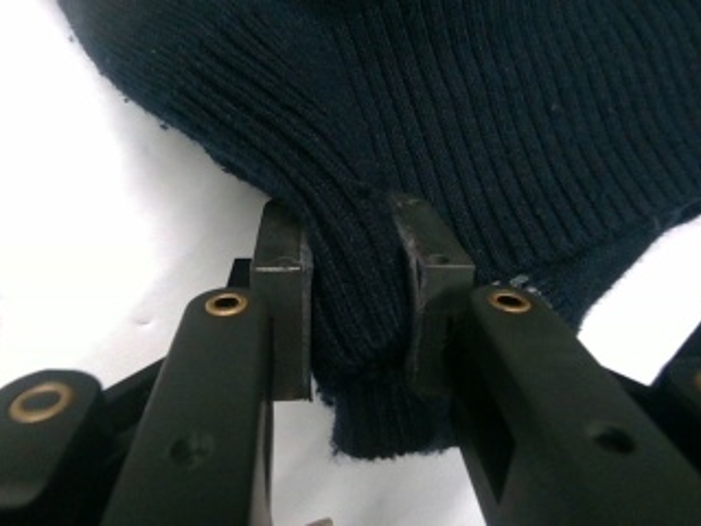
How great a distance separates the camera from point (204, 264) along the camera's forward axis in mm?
125

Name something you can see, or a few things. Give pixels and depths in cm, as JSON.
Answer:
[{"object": "ribbed garment", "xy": [513, 121], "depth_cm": 12.4}]

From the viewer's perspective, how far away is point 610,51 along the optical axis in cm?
13.1

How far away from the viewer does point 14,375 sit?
0.373ft

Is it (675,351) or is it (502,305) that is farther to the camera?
(675,351)

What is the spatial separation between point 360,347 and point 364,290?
0.01m

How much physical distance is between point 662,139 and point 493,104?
0.04 meters

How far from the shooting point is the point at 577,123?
0.13 metres

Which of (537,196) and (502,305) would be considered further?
(537,196)

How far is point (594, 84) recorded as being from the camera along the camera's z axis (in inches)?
5.07

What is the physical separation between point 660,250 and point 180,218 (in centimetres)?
14.1

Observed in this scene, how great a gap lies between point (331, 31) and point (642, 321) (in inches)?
4.79

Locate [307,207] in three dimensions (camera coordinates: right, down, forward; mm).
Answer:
(-9, -12, 102)

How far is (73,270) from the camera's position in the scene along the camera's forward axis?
119 mm

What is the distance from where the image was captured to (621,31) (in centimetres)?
13.3

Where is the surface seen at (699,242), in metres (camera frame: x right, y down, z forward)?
(0.106, -0.006, 0.151)

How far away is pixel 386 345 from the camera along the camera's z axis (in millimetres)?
94
